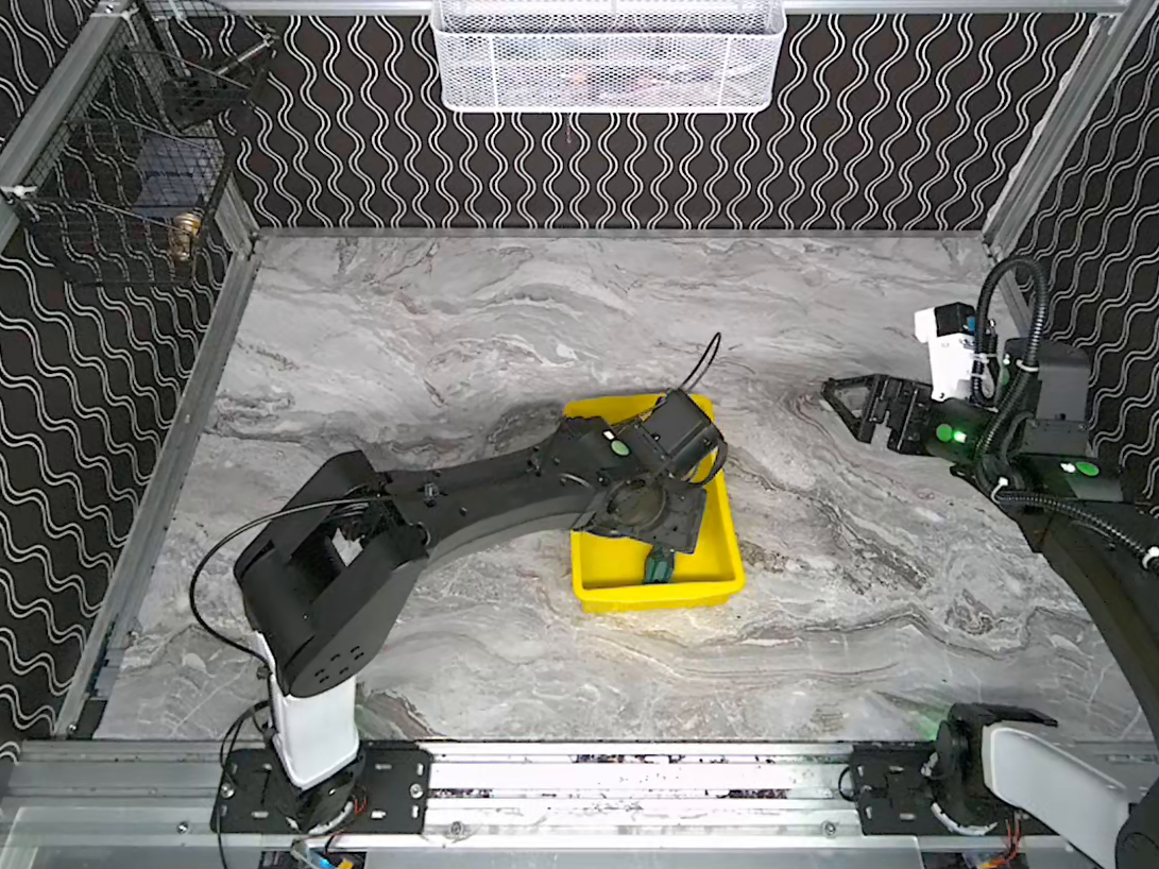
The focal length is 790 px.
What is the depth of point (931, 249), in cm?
122.3
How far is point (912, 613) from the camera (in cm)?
87.2
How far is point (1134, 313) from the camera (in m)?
0.961
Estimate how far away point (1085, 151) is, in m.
1.065
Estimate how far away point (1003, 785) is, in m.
0.629
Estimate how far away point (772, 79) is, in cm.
93.0
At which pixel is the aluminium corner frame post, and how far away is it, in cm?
(1110, 40), 97.6 cm
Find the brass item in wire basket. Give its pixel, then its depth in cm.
(181, 234), 83.6 cm
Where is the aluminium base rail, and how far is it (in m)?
(60, 796), 0.772 m
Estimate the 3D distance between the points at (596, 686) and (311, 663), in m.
0.443
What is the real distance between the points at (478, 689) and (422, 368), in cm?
42.2
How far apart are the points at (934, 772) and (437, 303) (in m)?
0.811
